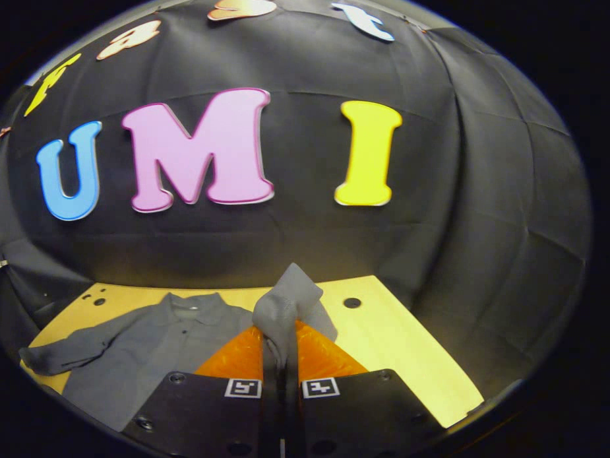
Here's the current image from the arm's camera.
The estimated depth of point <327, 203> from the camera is 53.9cm.
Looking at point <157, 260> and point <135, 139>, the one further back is point <157, 260>.
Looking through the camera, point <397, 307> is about 51.5cm away.
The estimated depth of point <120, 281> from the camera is 52.4cm.
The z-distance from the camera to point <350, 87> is 42.0cm.
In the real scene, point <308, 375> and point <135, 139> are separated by 58.4cm, point to point.
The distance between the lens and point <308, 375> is 7.3cm.
